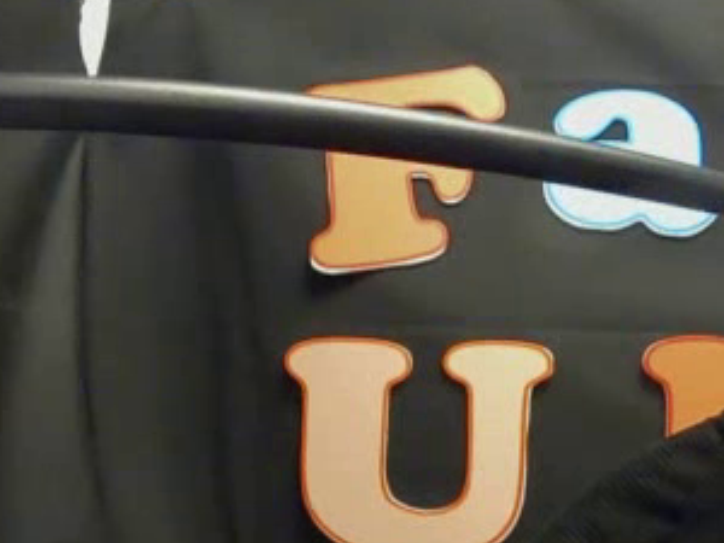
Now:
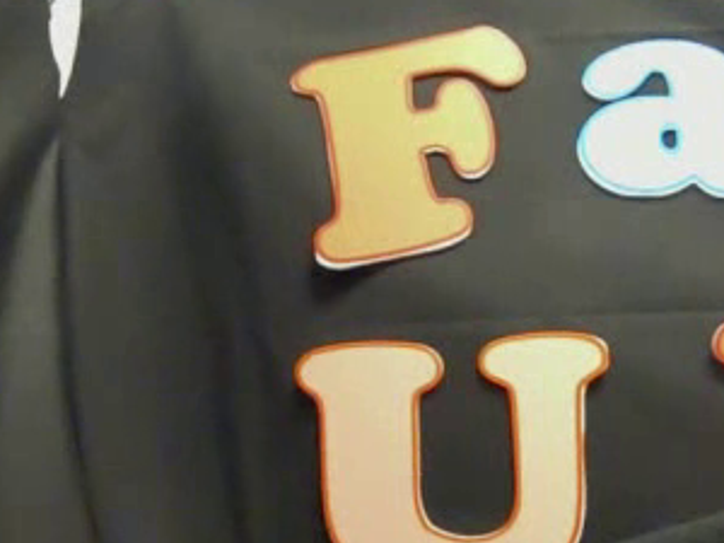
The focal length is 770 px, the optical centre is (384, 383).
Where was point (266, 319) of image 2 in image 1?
[261, 312]
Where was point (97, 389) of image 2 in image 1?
[104, 364]
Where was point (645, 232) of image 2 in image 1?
[595, 260]
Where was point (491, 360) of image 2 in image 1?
[454, 361]
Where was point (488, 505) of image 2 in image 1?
[442, 485]
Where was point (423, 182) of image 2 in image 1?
[408, 202]
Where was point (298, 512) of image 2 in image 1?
[277, 483]
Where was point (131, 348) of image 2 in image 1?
[137, 330]
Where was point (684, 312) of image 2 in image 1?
[621, 331]
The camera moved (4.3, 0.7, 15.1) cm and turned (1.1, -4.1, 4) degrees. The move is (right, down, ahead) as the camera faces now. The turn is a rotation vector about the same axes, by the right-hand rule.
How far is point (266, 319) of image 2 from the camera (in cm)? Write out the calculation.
In image 1: (261, 312)
Lens distortion: too large to triangulate
Depth ≈ 98.0 cm
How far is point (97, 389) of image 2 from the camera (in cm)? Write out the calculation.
In image 1: (104, 364)
Lens distortion: too large to triangulate
Depth ≈ 100.1 cm
